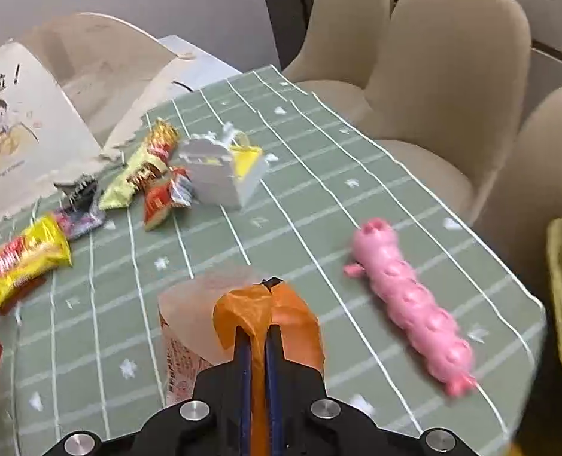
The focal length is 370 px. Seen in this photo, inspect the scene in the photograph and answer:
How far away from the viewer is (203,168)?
0.343 meters

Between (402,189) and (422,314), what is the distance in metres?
0.156

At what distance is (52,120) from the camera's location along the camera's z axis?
470mm

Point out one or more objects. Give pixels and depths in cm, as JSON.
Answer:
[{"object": "caterpillar toy", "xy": [412, 308], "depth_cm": 23.0}]

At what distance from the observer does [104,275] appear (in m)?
0.331

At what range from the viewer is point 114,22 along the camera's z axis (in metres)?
0.655

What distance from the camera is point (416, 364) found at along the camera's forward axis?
22.5 centimetres

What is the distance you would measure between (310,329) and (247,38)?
2.153 metres

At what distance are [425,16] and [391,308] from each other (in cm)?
79.1

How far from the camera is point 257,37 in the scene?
77.04 inches

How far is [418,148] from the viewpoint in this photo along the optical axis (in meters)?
0.953

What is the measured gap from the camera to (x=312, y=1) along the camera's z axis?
1442mm

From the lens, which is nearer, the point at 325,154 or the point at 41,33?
the point at 325,154

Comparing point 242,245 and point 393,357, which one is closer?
point 393,357

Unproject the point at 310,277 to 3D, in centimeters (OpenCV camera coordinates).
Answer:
(2.3, 3.9, 29.2)

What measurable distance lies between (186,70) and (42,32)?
13.47 inches

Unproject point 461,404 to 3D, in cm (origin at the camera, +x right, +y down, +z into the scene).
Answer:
(11.9, 11.1, 19.8)

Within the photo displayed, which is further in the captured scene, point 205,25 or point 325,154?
point 205,25
